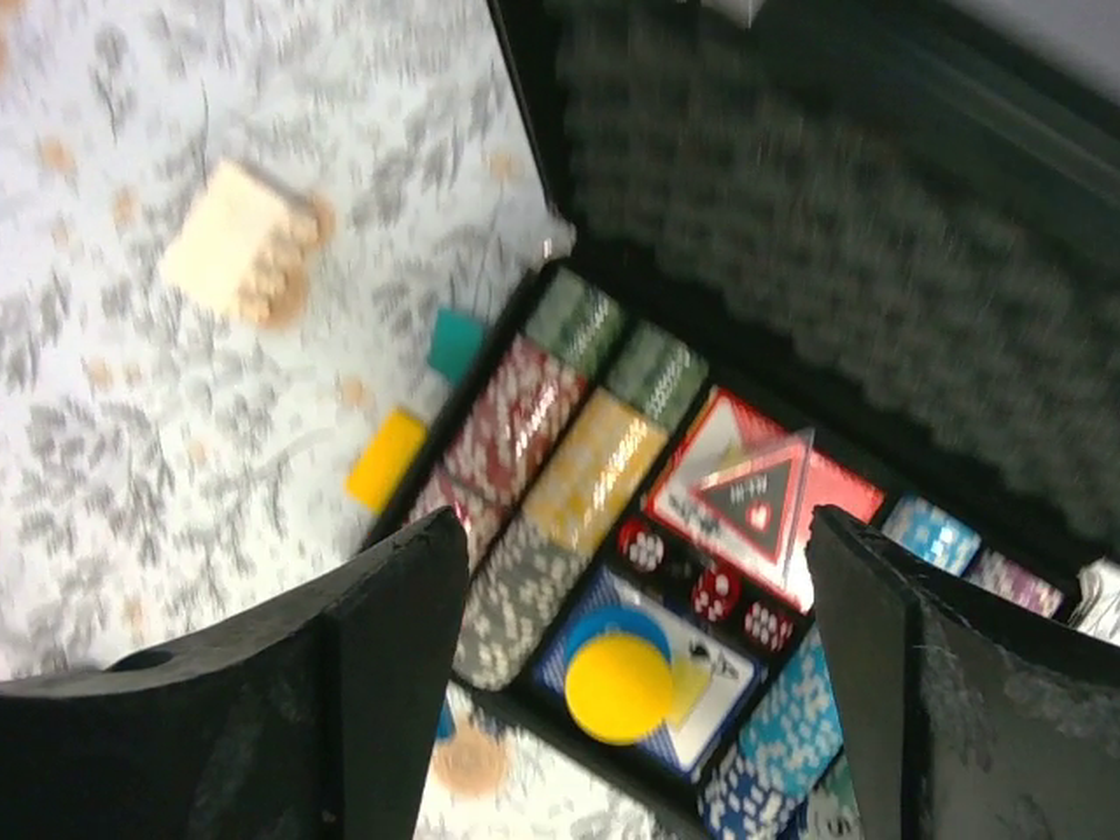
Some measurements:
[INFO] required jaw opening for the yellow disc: 4.9 cm
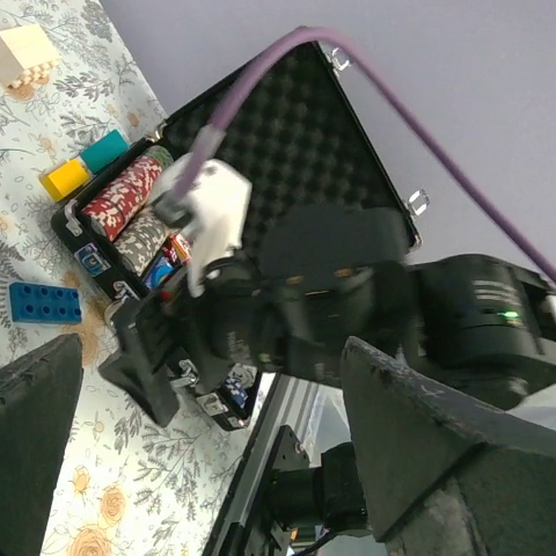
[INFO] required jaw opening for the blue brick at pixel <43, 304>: 3.2 cm
